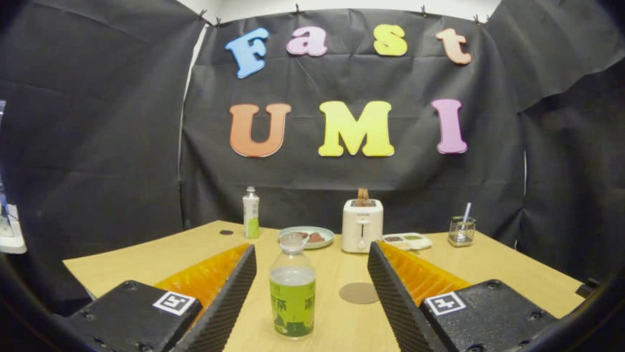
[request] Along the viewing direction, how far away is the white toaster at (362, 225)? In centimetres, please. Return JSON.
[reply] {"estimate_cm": 62.8}
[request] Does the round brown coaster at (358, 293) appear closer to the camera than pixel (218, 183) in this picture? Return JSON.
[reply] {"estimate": true}
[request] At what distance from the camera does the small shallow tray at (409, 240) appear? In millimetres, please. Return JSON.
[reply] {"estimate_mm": 679}
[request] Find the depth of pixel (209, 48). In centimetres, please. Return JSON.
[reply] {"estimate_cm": 105.2}
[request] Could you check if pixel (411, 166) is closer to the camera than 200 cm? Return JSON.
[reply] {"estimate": true}
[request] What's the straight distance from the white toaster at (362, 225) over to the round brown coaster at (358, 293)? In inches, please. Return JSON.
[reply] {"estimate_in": 10.0}
